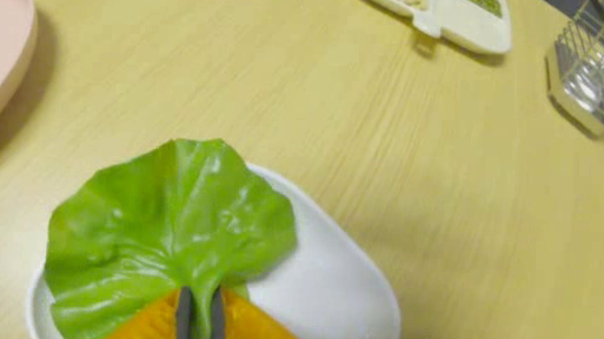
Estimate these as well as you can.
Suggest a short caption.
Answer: Robot gripper handling a leafy green
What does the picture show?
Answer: A gripper with orange parts holds a green leaf over a white dish on a light wood-look table, with other items near the edges.
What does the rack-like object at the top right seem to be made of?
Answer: Shiny metal wire
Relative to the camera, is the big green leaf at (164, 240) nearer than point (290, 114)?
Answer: yes
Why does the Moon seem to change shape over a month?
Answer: As it orbits Earth, we see different amounts of its sunlit side.
